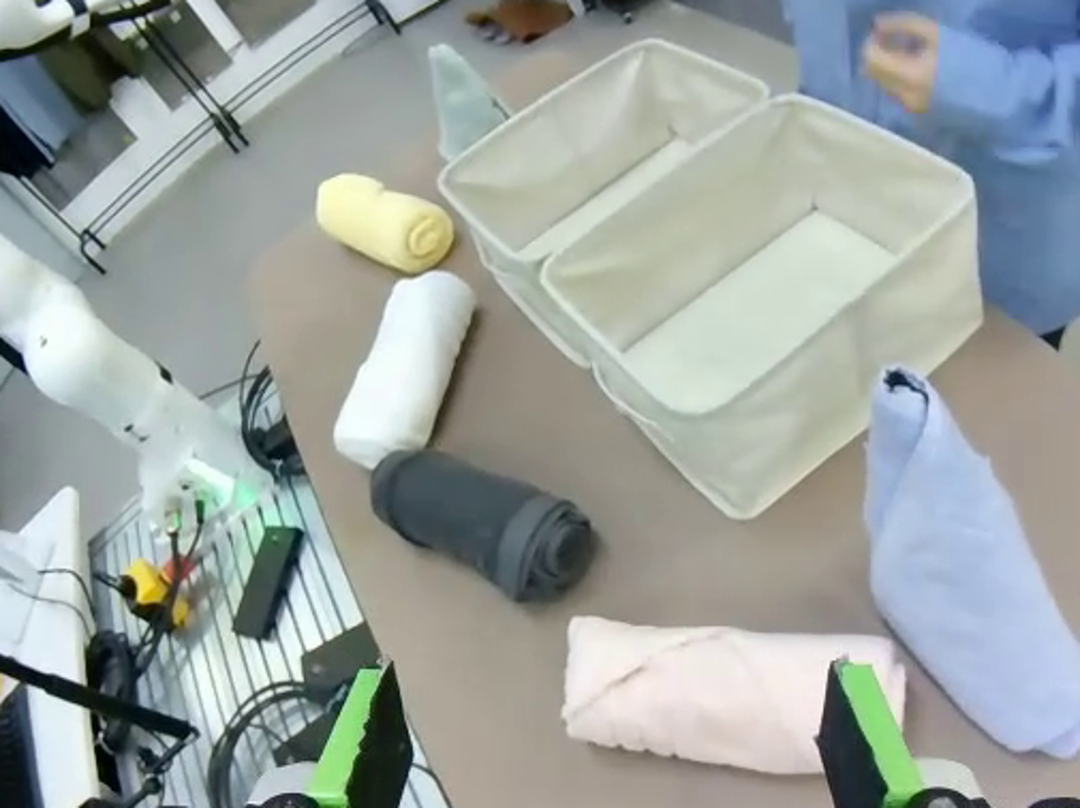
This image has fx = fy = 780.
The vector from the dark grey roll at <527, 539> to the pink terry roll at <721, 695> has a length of 18.7 centimeters.
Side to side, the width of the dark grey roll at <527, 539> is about 7.3 centimeters.
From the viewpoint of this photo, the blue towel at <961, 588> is 40.3 centimeters away.
